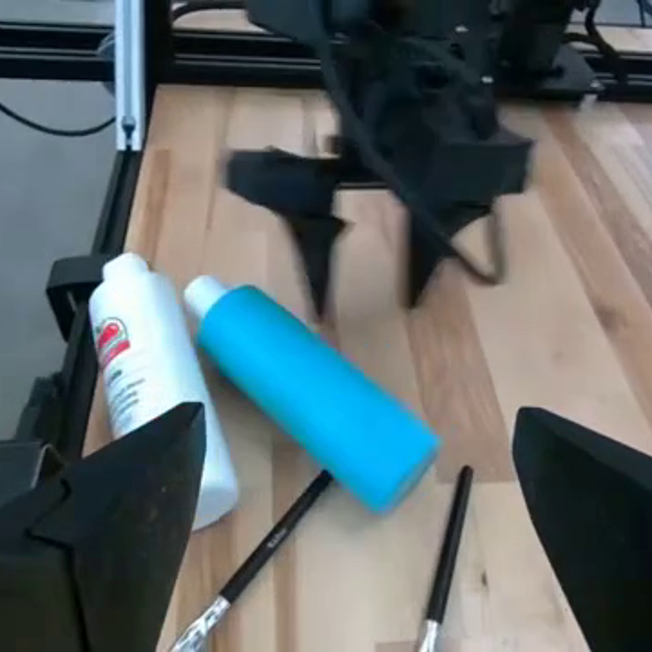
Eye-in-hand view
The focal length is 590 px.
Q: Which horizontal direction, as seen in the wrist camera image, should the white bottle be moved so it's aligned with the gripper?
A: right
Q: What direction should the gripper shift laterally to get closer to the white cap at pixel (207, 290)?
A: left
